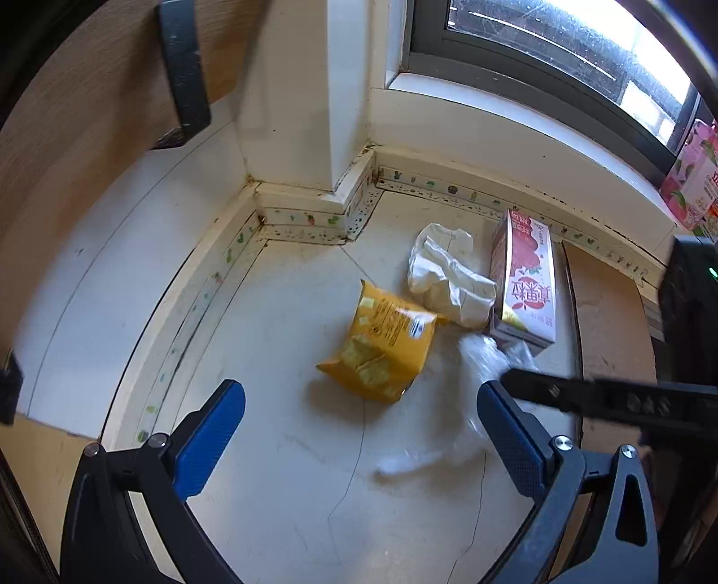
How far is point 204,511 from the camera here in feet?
0.433

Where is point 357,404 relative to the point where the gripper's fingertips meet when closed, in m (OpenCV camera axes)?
(0.000, 0.033, 0.049)

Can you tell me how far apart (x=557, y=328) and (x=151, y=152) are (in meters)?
0.349

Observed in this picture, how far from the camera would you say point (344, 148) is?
0.218 metres

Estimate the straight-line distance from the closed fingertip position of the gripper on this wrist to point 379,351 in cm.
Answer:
3.7

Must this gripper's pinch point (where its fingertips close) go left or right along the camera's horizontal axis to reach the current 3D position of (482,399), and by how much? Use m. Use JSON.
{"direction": "right", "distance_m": 0.053}

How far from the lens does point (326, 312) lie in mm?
215

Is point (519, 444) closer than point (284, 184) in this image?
Yes

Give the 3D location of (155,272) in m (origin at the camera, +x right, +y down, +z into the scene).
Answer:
(-0.143, -0.023, 0.157)

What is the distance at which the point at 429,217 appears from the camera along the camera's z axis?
27.4cm

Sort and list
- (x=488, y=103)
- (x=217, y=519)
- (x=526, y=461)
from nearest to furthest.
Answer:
(x=526, y=461) < (x=217, y=519) < (x=488, y=103)

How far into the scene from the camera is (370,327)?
169 millimetres

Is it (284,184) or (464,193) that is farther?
(464,193)

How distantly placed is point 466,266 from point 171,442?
249mm

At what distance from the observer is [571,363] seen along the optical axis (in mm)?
190

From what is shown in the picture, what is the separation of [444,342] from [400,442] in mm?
82

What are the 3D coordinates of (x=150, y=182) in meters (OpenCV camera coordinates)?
(-0.133, -0.078, 0.127)

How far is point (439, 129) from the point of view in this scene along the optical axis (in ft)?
0.781

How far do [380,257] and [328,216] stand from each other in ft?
0.194

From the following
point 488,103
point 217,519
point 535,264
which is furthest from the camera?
point 488,103

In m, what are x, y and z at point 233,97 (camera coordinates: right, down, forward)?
(-0.099, -0.165, 0.158)

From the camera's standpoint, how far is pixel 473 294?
18.2 cm

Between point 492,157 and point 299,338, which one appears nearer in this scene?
point 299,338

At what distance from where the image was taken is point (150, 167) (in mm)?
122

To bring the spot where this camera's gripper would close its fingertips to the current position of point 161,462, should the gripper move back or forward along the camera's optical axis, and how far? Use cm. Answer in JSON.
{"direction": "back", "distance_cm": 7.6}

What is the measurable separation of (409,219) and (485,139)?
0.124 metres

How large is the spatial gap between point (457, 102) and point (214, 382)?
333 mm
